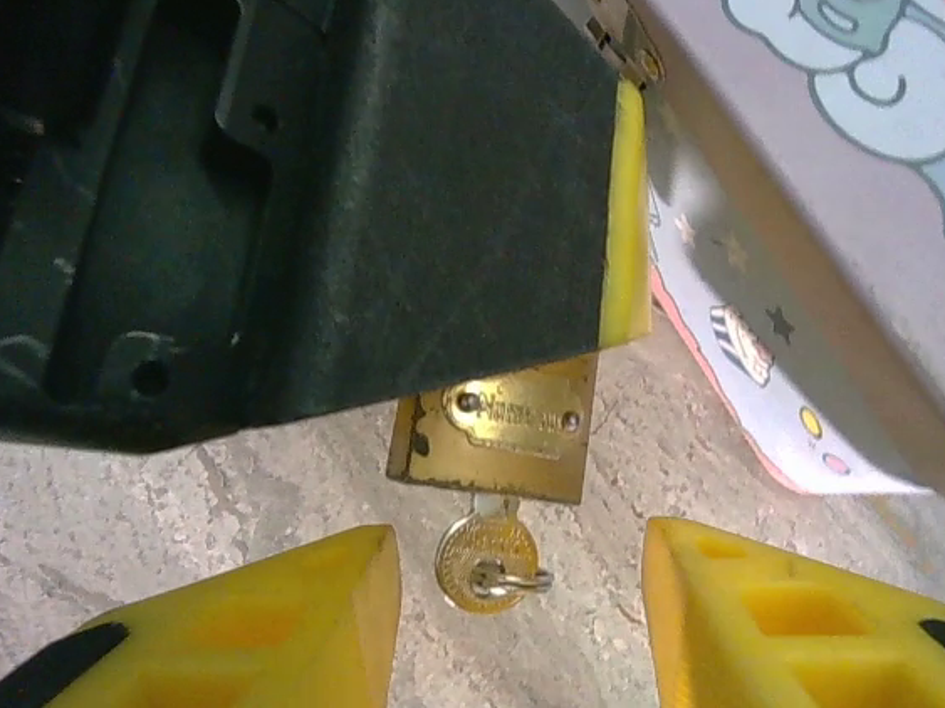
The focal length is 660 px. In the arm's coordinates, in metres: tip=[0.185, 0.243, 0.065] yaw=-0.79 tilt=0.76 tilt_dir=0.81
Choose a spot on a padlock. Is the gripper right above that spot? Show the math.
Padlock: pixel (494, 420)
Going straight down, the gripper lands at: (524, 552)
Error right in the image ~ -0.003 m
Error up in the image ~ 0.018 m
Image right, in the arm's axes = (cos(yaw), sin(yaw)) = (cos(-0.79), sin(-0.79)) = (0.704, -0.710)
Image up, in the arm's axes = (-sin(yaw), cos(yaw)) = (0.710, 0.704)
Move = error right * image right + error up * image up = -0.003 * (0.704, -0.710) + 0.018 * (0.710, 0.704) = (0.011, 0.015) m
Goal = tip + move = (0.185, 0.243) + (0.011, 0.015) = (0.196, 0.258) m
Distance to move = sqrt(0.011**2 + 0.015**2) = 0.019 m
Lined up (within 0.02 m)? 0.019 < 0.02, so yes
